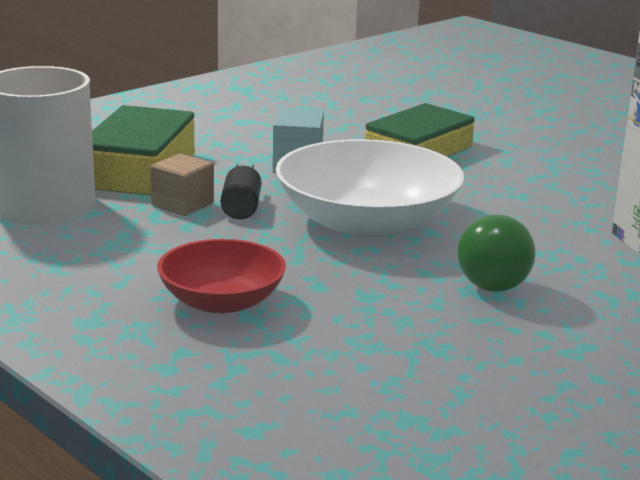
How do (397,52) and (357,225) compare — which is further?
(397,52)

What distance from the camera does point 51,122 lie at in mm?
882

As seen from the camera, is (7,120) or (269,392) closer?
(269,392)

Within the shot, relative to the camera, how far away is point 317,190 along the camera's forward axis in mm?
959

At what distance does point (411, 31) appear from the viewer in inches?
58.38

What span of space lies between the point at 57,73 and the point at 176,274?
0.748 ft

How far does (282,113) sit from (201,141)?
0.096 metres

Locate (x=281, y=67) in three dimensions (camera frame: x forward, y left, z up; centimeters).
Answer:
(132.1, 4.2, 19.0)

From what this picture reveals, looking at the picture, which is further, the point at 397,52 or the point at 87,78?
the point at 397,52

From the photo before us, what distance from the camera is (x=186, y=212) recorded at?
36.70 inches

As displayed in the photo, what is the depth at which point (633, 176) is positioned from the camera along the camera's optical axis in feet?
2.917

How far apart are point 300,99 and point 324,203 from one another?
37.1cm

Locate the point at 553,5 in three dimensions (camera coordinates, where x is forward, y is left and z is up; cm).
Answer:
(384.5, -74.7, 75.0)

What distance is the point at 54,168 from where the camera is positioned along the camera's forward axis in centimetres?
89.6

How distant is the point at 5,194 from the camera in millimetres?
907

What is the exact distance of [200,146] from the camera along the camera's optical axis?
1081 mm

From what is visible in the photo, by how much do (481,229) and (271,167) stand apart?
11.04 inches
